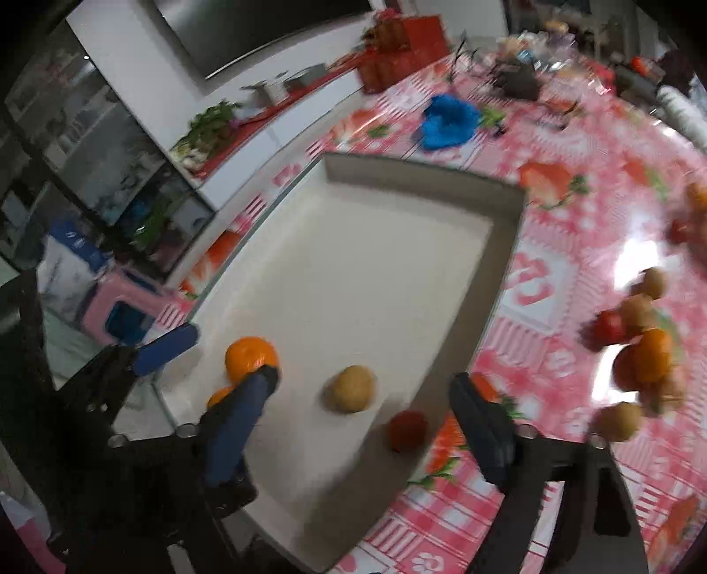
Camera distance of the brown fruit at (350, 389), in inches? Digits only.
5.9

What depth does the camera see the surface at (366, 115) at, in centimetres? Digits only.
30.4

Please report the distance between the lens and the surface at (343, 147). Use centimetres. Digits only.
29.7

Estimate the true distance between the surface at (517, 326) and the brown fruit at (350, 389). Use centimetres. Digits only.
11.3

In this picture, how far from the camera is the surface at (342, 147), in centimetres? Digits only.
29.6

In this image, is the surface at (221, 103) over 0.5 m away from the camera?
yes

